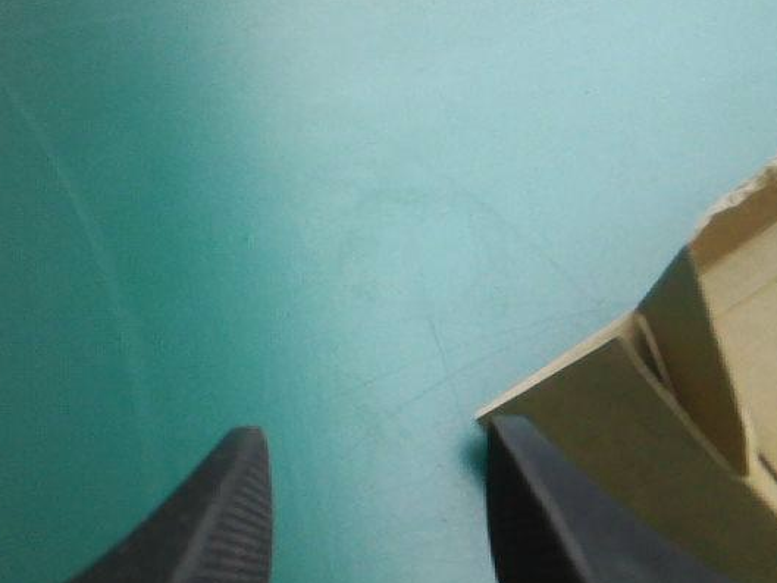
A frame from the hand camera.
L/R of the smooth teal-green cover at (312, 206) w.r.t. gripper: left
the smooth teal-green cover offset from the jaw tips along pointing direction (centimetres): 30.8
